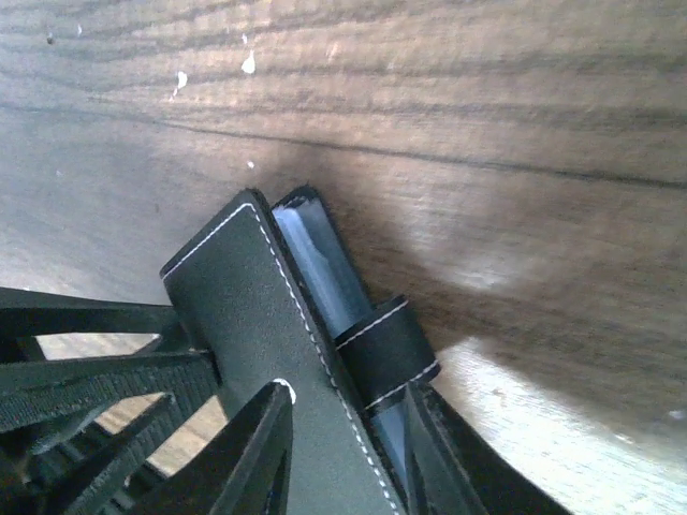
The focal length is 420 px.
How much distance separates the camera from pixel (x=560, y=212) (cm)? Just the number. 9.2
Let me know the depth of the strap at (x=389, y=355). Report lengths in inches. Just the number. 4.2
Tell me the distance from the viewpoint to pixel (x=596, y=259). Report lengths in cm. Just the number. 9.0
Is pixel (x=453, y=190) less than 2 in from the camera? No
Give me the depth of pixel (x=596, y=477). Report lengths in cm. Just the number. 10.1
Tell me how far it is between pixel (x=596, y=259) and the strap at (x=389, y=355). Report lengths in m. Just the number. 0.052
